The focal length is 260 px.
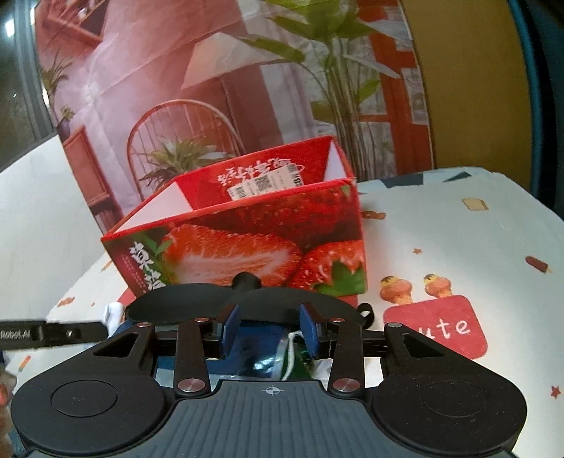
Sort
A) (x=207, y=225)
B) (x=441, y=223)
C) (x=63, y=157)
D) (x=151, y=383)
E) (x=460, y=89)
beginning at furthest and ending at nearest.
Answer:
(x=63, y=157) > (x=460, y=89) > (x=441, y=223) > (x=207, y=225) > (x=151, y=383)

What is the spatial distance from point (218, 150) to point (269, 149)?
0.328 metres

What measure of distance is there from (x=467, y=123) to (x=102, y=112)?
106.6 cm

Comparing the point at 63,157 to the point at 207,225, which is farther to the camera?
the point at 63,157

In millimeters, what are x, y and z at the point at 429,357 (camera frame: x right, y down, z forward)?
(50, 35, 66)

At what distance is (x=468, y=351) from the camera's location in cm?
15.8

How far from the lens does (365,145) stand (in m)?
0.594

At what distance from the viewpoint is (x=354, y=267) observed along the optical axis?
0.243 m

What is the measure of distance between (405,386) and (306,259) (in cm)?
19.5

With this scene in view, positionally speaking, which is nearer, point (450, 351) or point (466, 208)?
point (450, 351)

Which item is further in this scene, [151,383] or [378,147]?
[378,147]

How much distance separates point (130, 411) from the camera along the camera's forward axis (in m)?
0.043

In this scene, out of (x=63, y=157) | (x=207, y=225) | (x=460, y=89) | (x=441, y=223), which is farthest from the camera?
(x=63, y=157)

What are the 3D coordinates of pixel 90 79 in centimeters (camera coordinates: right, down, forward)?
(-59.9, -55.2, 59.1)

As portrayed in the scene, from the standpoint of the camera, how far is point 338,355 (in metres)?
0.071

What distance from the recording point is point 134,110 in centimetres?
64.6

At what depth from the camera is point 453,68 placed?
1.311 ft

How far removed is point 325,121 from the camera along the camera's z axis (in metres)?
0.585

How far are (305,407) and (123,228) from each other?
34.5cm

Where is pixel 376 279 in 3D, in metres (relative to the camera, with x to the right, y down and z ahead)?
(0.117, 0.037, 0.273)

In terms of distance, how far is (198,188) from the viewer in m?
0.466

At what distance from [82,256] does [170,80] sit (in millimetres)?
920

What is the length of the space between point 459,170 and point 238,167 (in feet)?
1.537
